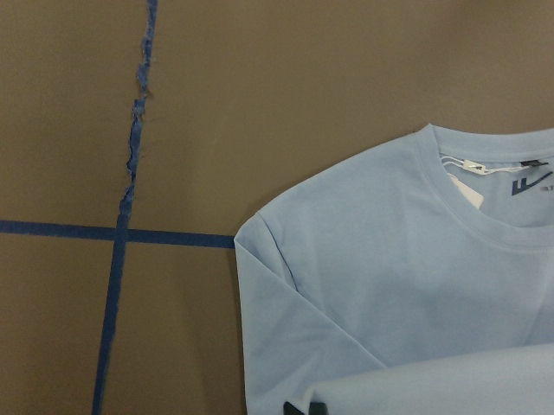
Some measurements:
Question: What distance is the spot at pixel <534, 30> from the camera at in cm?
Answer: ~36.8 cm.

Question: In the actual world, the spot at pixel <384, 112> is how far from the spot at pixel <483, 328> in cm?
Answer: ~19.2 cm.

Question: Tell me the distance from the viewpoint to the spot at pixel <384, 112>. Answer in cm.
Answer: ~34.7 cm.

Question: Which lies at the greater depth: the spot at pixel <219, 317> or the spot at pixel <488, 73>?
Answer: The spot at pixel <488, 73>.

